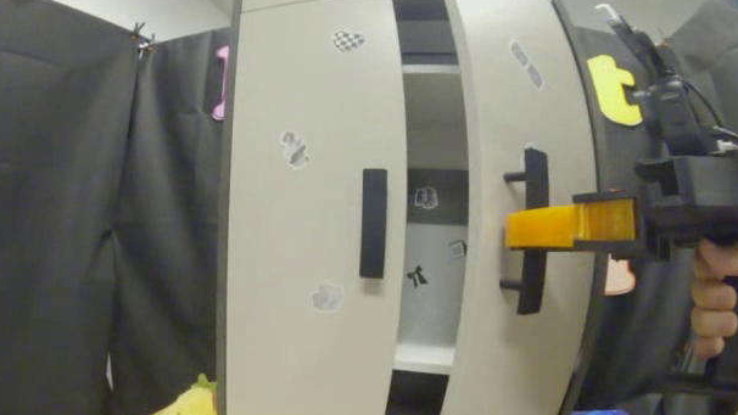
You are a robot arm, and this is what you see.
Query: Estimate how far from the lens the surface at <364, 396> is. (Unit: inches) Format: JSON
Result: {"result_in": 19.4}
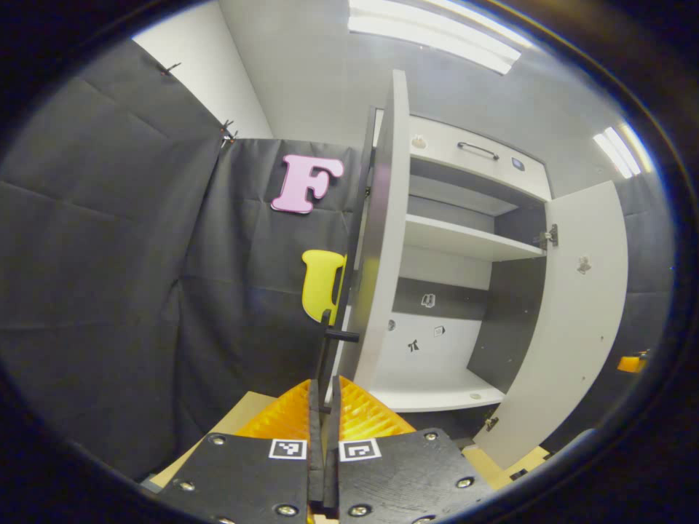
Query: Estimate how far from the lens the surface at <267, 157> is. (Unit: inches) Format: JSON
Result: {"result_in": 15.4}
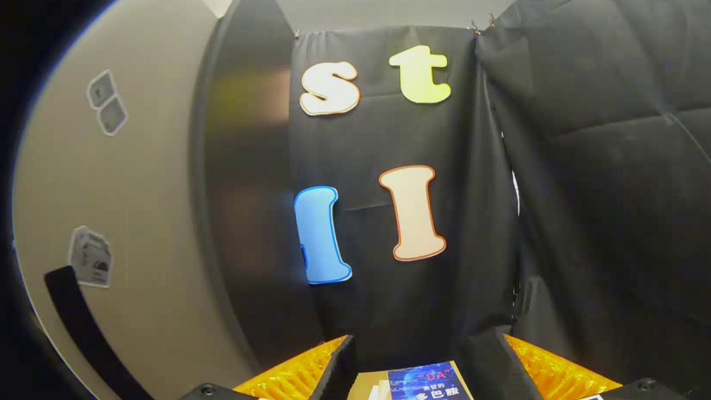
Query: Estimate how far from the lens the surface at <569, 140> is. (Unit: inches) Format: JSON
Result: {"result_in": 19.1}
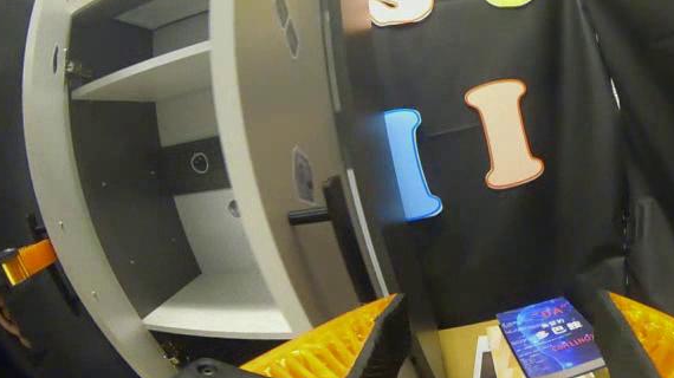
Query: Estimate how far from the lens the surface at <401, 145> is. (Unit: inches) Format: JSON
Result: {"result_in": 35.0}
